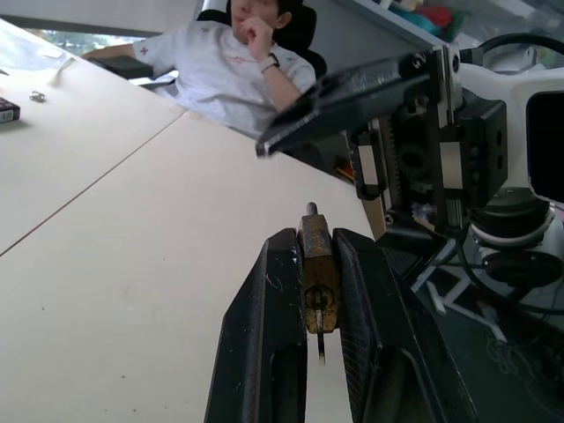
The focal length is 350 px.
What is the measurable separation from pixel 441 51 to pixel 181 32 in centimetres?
99.3

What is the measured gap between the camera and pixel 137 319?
0.261 meters

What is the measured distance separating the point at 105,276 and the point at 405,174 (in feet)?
0.814

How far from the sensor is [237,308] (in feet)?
0.227

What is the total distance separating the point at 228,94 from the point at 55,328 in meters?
0.812

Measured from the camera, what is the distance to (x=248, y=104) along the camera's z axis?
3.138ft

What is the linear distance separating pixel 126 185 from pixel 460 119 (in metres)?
0.364

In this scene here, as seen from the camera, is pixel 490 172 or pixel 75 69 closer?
pixel 490 172

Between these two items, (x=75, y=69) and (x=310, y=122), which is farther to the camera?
(x=75, y=69)

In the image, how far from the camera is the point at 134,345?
0.243 m

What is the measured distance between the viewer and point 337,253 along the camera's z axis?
0.091 metres

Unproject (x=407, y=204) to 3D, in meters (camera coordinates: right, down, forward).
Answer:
(0.052, -0.003, 0.144)

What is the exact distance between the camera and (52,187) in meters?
0.336

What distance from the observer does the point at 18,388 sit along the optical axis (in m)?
0.193

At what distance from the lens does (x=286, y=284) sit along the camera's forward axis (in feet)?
0.233

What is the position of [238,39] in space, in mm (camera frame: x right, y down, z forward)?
(-120, -476, 941)

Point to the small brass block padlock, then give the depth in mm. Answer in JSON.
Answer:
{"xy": [318, 273], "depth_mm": 86}

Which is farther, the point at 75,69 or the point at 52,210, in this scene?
the point at 75,69
